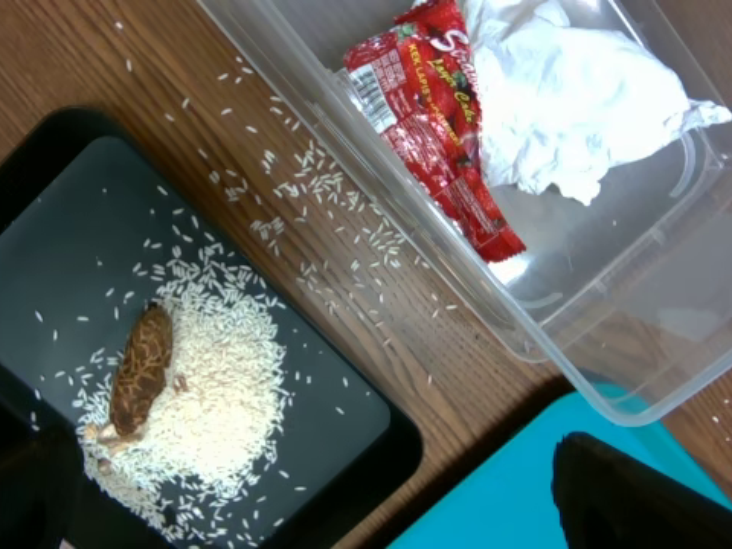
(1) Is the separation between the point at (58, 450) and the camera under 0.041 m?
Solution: no
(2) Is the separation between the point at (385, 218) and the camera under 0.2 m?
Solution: no
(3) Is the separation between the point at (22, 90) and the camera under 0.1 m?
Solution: no
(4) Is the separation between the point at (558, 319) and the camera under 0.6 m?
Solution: yes
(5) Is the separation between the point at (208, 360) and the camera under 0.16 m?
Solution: no
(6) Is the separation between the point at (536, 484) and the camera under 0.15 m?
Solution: no
